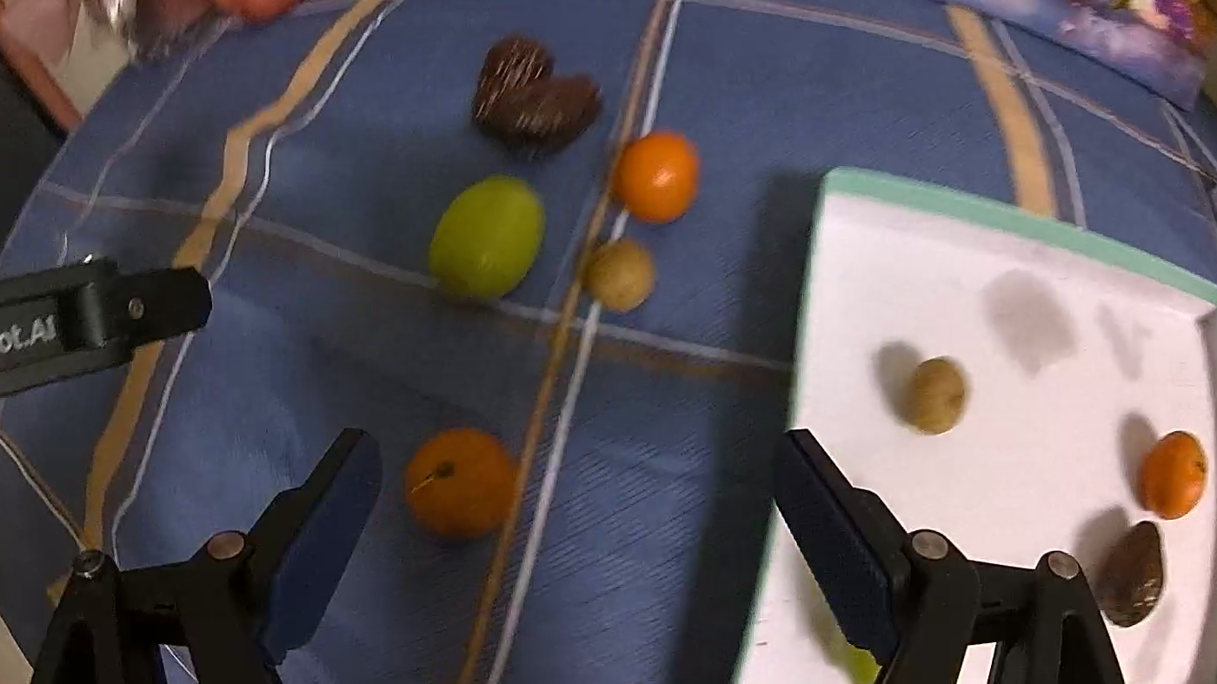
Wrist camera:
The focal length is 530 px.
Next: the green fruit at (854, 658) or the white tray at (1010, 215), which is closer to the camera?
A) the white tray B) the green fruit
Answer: B) the green fruit
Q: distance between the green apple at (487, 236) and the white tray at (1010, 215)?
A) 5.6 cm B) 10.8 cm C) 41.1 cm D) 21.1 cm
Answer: D) 21.1 cm
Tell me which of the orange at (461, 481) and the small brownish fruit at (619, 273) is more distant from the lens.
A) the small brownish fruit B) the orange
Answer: A) the small brownish fruit
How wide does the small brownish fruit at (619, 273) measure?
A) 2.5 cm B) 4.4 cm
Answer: A) 2.5 cm
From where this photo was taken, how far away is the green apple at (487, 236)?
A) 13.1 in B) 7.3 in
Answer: B) 7.3 in
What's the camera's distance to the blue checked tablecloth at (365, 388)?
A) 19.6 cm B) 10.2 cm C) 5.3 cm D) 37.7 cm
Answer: A) 19.6 cm
